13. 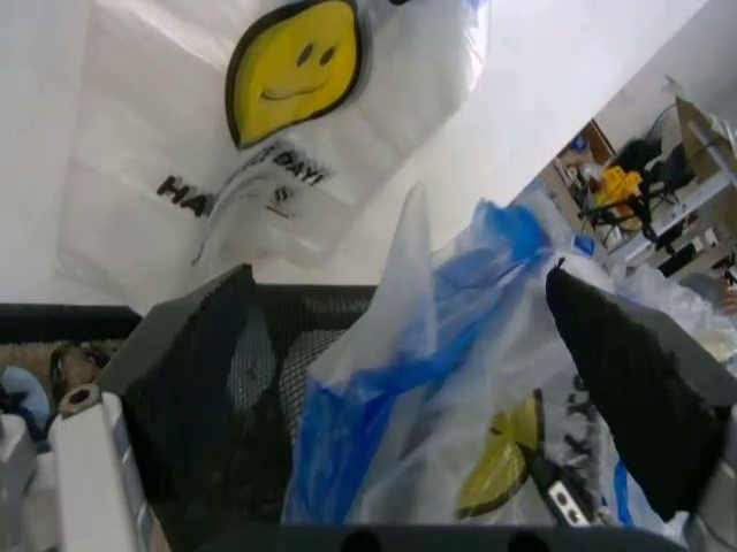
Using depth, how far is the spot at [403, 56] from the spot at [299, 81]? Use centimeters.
10.1 centimetres.

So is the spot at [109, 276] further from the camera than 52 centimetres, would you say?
No.

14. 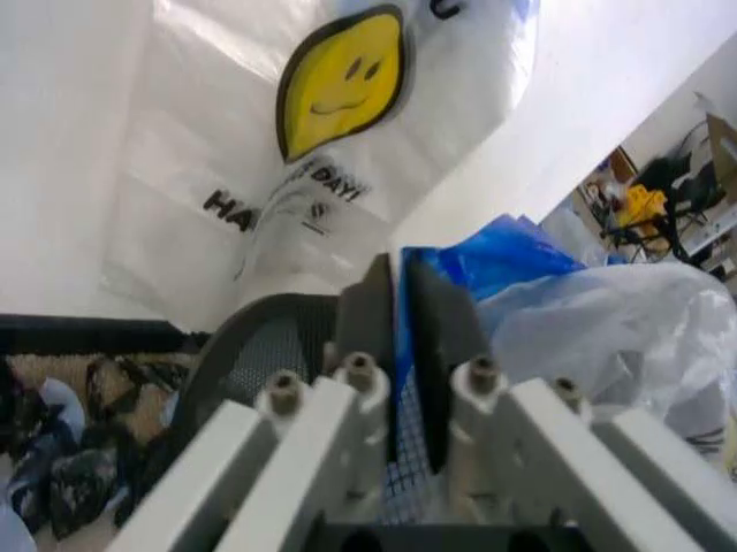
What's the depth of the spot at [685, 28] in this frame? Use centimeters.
46.1 centimetres.

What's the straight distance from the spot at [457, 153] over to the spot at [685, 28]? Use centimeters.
34.6 centimetres.

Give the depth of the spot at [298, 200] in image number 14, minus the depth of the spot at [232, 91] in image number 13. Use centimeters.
14.2 centimetres.

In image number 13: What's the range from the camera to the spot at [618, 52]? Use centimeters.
51.3 centimetres.

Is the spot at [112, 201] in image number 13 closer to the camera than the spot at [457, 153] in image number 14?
Yes.

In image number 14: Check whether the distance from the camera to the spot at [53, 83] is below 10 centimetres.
No.

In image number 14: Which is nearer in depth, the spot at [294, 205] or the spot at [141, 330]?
The spot at [294, 205].

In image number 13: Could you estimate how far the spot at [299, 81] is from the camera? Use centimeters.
29.1 centimetres.

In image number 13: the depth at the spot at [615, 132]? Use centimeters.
367.5 centimetres.

